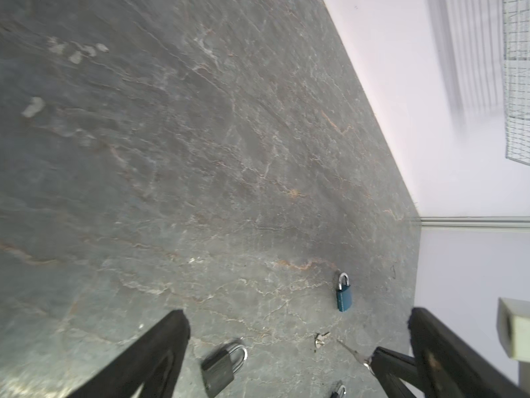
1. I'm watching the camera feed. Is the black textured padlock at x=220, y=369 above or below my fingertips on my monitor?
below
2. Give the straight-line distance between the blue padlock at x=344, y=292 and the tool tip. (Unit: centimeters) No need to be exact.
36
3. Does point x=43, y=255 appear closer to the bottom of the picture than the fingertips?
no
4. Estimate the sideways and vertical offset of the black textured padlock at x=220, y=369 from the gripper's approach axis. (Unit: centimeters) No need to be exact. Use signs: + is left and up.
(8, -17)
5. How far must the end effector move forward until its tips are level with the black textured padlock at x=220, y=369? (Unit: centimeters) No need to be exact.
7
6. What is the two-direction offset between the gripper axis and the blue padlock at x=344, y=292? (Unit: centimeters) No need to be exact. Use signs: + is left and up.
(-10, -25)
